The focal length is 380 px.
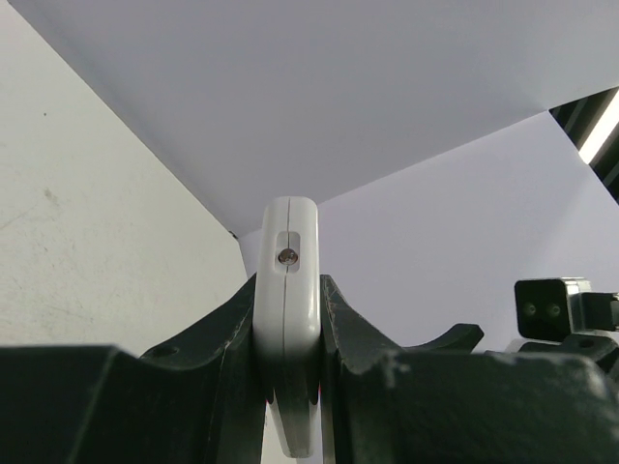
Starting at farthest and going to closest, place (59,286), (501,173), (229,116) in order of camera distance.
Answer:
(501,173), (229,116), (59,286)

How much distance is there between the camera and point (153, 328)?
0.47 meters

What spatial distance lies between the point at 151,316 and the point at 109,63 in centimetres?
40.9

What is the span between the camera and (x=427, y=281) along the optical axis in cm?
90.6

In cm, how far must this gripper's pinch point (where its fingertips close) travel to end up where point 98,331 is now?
31.6

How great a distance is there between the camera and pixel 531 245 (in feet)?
2.91

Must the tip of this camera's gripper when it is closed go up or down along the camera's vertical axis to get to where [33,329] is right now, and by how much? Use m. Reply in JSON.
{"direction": "down", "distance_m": 0.058}

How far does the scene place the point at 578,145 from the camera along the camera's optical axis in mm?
2547

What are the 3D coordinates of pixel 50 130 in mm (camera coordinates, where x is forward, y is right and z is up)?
(433, -296, 123)

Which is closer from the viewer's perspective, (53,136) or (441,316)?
(53,136)

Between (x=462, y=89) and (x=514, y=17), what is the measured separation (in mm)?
163

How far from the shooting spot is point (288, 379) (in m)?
0.10

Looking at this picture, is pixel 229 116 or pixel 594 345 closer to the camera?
pixel 594 345

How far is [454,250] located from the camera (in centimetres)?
92.3

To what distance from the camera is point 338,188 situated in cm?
104.0

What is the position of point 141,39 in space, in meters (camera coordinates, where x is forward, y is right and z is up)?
(0.578, -0.255, 0.303)

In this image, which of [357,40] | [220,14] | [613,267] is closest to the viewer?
[220,14]

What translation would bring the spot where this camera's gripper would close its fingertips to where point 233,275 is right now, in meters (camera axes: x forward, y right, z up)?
(0.745, -0.169, -0.074)

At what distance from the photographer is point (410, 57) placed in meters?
0.75

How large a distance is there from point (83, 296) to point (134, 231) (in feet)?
0.54

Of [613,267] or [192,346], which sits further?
[613,267]

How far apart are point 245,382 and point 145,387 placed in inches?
1.65

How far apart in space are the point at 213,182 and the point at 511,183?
741mm

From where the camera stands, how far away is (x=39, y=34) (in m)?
0.50

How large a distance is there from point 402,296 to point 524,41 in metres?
0.61

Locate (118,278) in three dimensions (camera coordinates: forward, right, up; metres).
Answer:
(0.444, -0.222, -0.050)

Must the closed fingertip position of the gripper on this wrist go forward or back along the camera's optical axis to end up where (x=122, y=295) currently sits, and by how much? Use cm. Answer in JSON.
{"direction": "forward", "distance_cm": 29.1}
